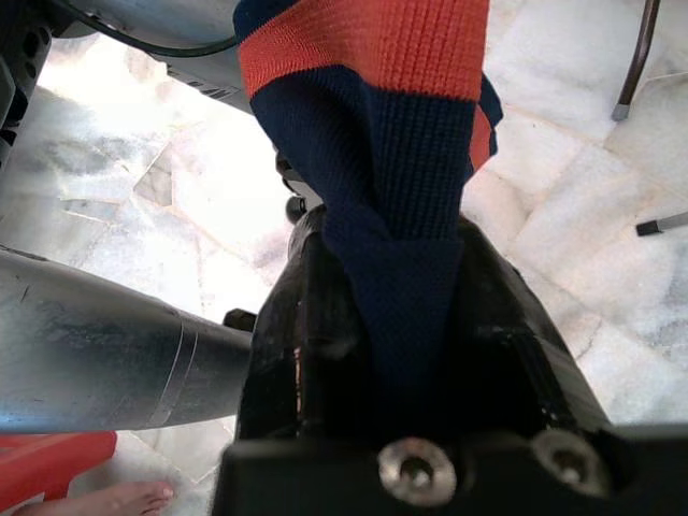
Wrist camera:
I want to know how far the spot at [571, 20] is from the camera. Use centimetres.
around 88.8 centimetres

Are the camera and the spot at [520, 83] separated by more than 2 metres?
nope

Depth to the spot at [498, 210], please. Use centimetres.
around 81.6 centimetres

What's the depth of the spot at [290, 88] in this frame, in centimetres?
around 8.3 centimetres

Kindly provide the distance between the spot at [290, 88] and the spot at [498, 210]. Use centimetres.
around 79.5 centimetres

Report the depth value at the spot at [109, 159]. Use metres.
around 0.946 metres

